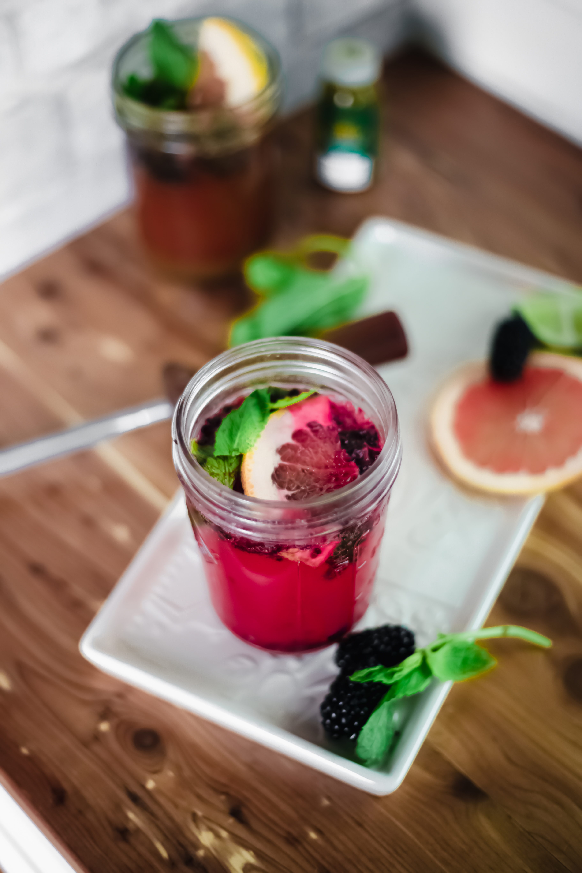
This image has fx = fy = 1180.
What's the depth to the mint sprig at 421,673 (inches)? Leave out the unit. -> 18.2
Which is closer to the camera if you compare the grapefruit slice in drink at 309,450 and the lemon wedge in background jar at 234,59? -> grapefruit slice in drink
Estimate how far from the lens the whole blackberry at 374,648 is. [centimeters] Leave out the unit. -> 47.0
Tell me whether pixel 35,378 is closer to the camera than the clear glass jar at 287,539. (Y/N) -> N
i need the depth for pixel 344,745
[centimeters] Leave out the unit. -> 47.2
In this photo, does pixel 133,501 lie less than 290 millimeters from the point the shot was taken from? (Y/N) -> N
